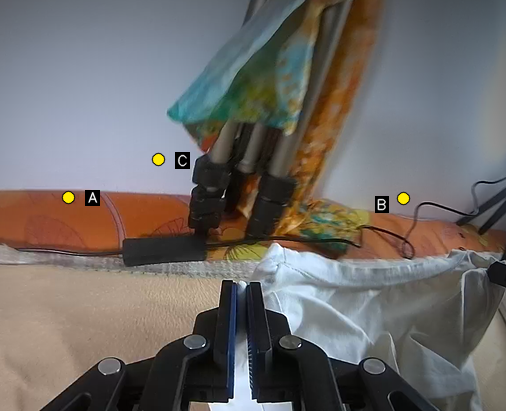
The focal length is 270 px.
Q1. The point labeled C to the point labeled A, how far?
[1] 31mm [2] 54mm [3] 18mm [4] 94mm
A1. 4

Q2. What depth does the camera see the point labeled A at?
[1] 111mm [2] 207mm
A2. 2

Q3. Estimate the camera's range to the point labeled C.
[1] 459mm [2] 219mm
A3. 2

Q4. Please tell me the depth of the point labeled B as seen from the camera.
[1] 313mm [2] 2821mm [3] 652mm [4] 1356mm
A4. 1

